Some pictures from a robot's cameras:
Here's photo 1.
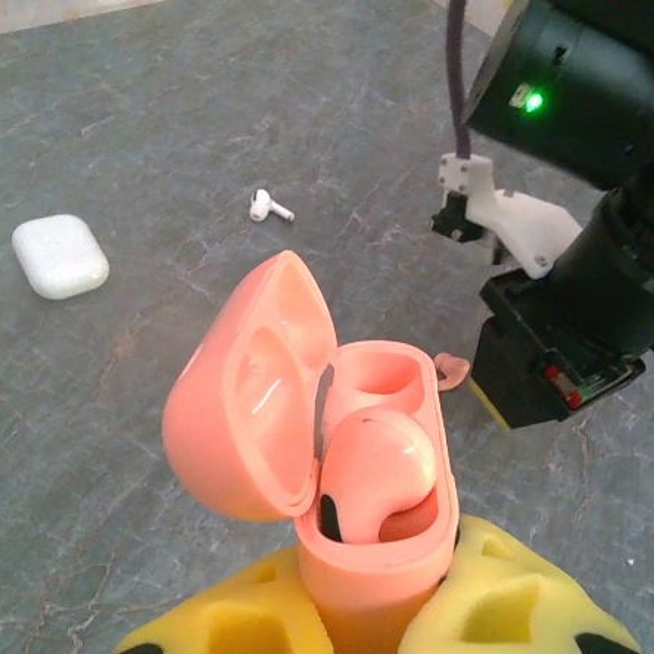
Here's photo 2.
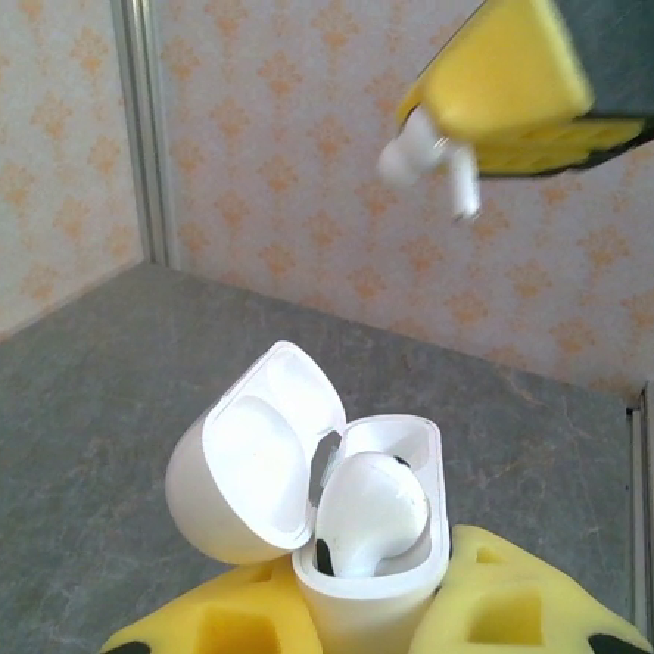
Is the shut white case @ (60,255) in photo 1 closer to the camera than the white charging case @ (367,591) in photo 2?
nope

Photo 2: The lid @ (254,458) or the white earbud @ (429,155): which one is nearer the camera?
the lid

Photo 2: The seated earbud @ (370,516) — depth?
7.4 cm

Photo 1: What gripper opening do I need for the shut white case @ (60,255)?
4.5 cm

